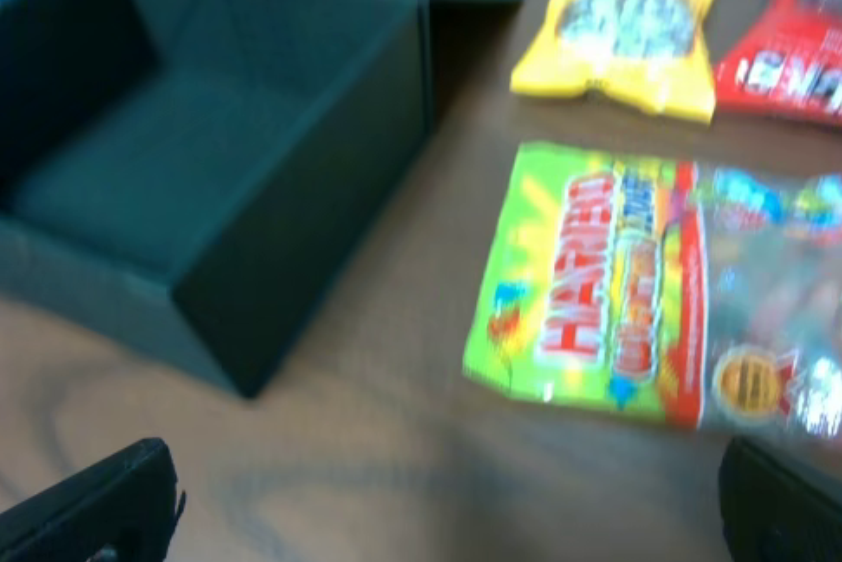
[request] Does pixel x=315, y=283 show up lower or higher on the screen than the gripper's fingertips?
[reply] Pixel x=315, y=283 is higher in the photo.
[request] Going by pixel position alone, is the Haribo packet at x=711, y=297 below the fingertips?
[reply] No.
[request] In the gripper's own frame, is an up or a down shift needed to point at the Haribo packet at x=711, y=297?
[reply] Move down.
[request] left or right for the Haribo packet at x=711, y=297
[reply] Should be right.
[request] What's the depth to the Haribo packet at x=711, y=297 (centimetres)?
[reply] Looks like 22.2 cm.
